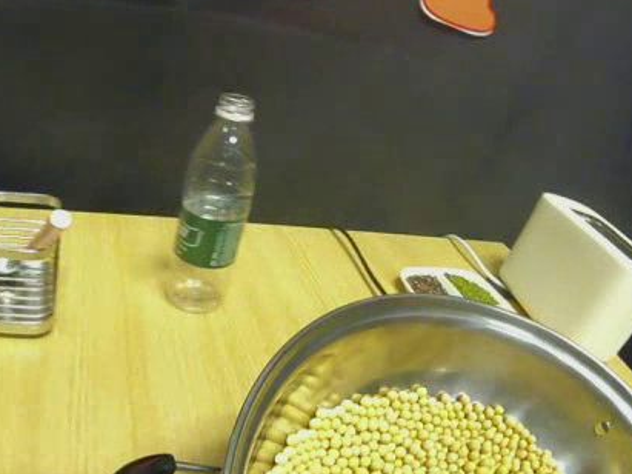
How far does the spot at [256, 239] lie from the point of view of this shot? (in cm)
I'd say 61 cm.
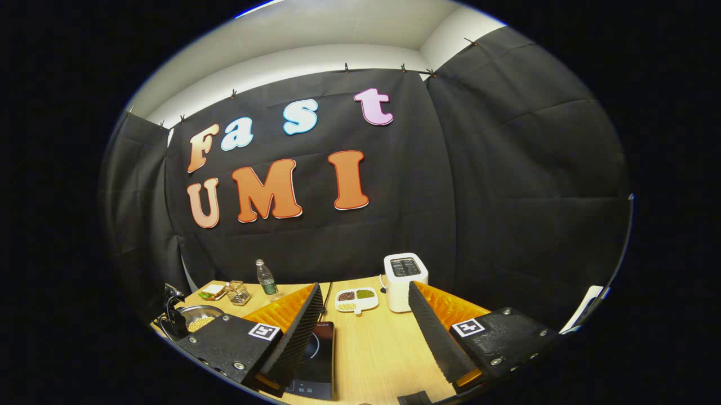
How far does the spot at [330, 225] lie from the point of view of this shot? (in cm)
I'd say 82 cm.
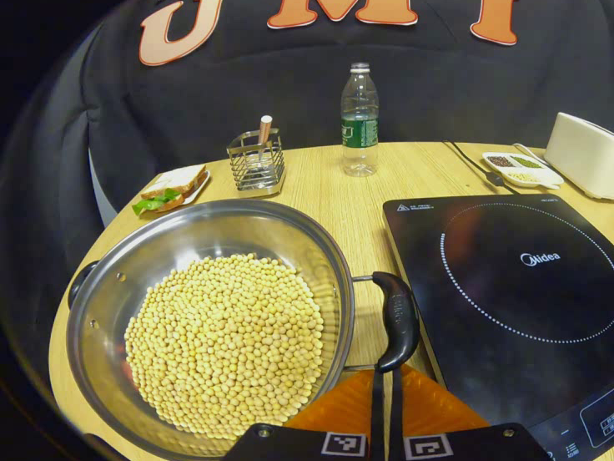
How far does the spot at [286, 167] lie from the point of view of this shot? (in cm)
I'd say 53 cm.
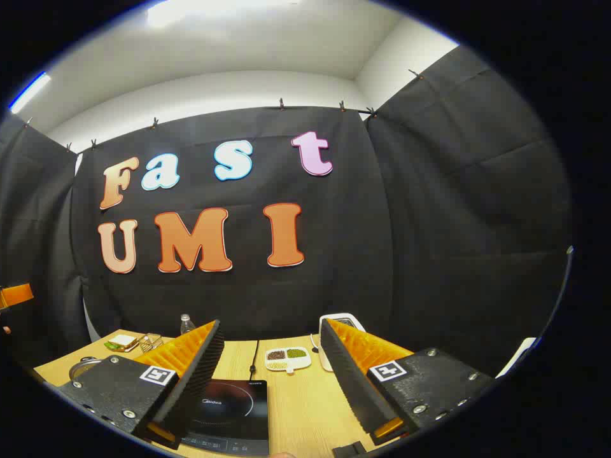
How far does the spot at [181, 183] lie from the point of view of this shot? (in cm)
I'd say 82 cm.
